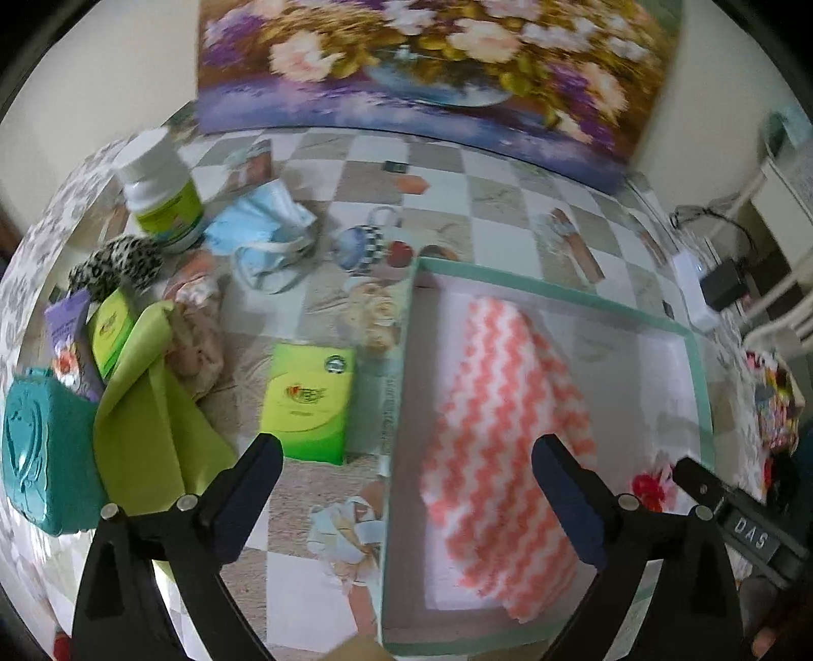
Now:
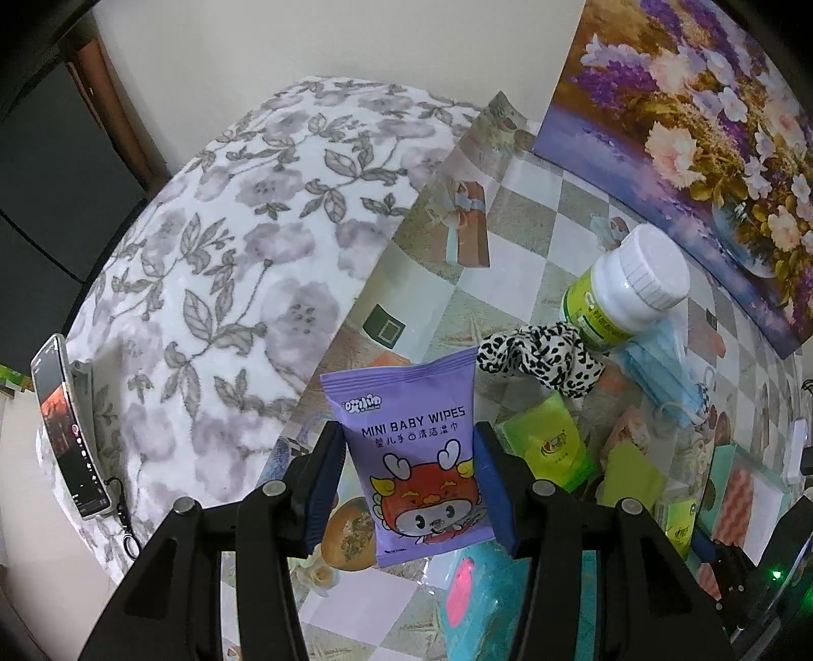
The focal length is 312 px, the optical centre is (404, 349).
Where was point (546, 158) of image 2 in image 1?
[211, 132]
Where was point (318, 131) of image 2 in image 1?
[76, 194]
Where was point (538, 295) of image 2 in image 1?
hidden
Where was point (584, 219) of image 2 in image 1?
[221, 159]
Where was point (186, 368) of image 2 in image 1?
[4, 367]
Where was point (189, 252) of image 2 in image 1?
[11, 302]
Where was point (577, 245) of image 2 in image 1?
[201, 181]
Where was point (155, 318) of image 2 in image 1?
out of view
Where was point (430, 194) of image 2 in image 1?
[95, 206]
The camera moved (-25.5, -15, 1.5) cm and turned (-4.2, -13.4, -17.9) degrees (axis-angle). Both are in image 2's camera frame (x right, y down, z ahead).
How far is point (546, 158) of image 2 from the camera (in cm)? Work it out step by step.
Same point in image 1: (211, 132)
Lens distortion: too large to triangulate
Depth by eye ≈ 28.8 cm
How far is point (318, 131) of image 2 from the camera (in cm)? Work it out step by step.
Same point in image 1: (76, 194)
Lens distortion: too large to triangulate
Depth by eye ≈ 29.3 cm
